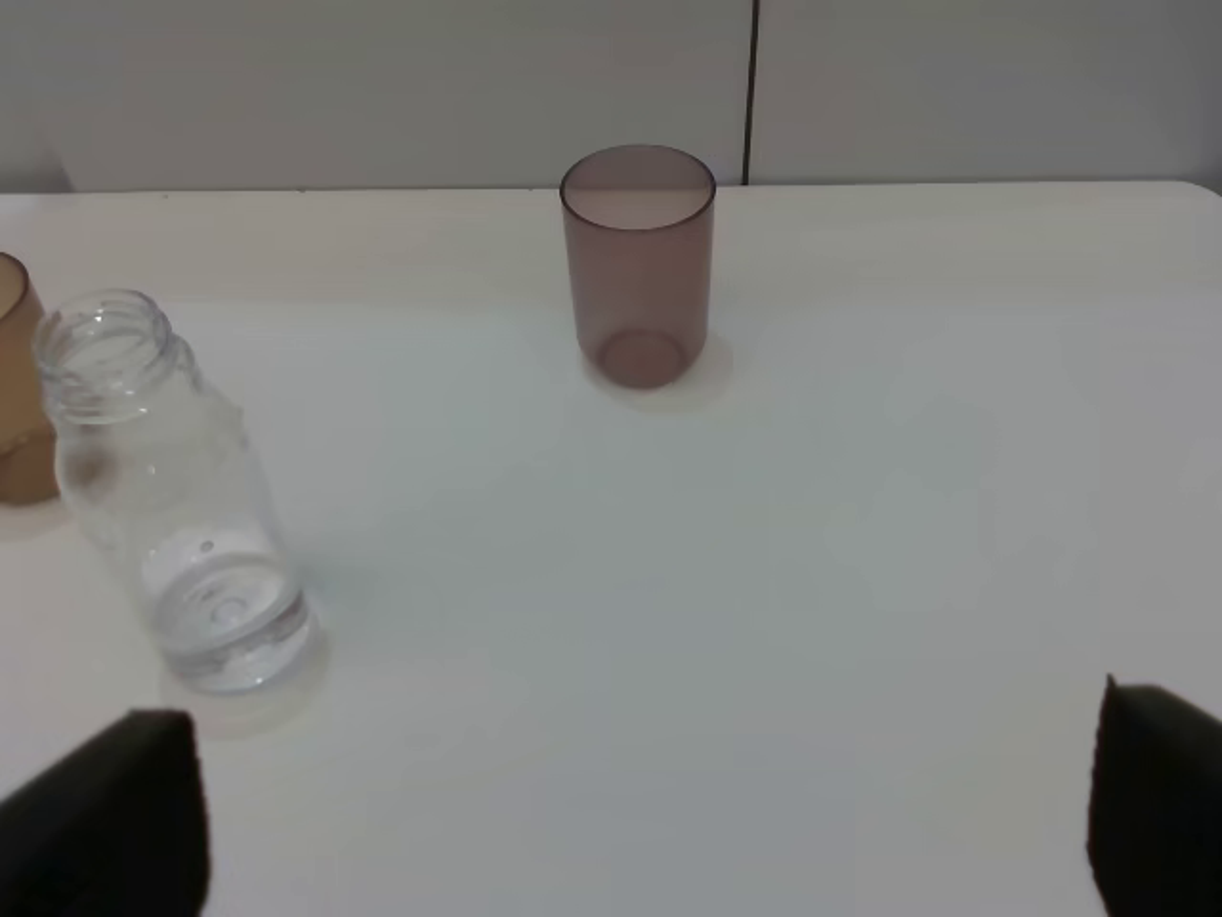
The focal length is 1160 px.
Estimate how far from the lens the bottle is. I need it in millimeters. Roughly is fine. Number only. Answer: 380
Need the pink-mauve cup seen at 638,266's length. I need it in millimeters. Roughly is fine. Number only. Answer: 111
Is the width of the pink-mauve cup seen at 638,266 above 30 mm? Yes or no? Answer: Yes
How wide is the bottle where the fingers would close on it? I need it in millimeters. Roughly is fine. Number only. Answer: 61
